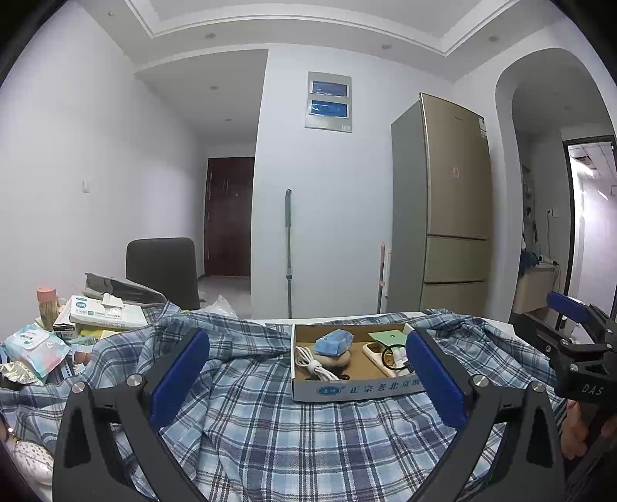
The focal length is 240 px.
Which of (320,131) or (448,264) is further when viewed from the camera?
(320,131)

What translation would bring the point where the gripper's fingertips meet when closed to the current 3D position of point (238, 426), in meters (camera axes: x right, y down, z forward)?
(-0.081, 0.159, 0.089)

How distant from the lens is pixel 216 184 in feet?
12.680

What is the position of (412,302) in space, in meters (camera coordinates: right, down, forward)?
(0.598, 0.239, 1.255)

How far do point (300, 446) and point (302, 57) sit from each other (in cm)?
208.2

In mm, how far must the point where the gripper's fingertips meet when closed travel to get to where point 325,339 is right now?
251

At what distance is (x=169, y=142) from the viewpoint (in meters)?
2.309

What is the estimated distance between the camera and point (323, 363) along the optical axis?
1.128 feet

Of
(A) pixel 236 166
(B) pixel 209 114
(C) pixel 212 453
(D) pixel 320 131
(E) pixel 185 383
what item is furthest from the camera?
(A) pixel 236 166

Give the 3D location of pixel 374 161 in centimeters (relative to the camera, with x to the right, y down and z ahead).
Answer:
(45.6, -68.4, 149.3)

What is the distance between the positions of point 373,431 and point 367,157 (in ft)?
5.230

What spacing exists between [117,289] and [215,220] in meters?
3.803

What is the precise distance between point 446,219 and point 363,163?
0.700 meters

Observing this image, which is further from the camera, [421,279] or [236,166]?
[236,166]

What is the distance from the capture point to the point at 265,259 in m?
1.507

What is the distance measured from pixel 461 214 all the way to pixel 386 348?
1097mm

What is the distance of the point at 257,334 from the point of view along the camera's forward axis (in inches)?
16.40

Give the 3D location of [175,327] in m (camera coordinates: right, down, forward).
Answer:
(-0.202, 0.101, 0.310)

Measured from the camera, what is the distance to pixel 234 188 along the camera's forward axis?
389.0 centimetres

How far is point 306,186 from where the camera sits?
4.858ft

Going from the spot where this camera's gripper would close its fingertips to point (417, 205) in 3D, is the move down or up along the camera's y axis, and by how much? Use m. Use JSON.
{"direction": "up", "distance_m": 0.341}

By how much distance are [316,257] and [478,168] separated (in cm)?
119.2

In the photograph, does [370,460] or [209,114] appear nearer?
[370,460]

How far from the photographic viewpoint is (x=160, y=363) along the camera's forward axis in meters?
0.073

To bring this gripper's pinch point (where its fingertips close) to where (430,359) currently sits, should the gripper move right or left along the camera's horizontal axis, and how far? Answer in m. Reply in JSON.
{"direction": "right", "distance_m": 0.053}

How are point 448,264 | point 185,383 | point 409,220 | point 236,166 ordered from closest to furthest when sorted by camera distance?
point 185,383 < point 448,264 < point 409,220 < point 236,166

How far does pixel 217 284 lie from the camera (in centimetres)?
363.4
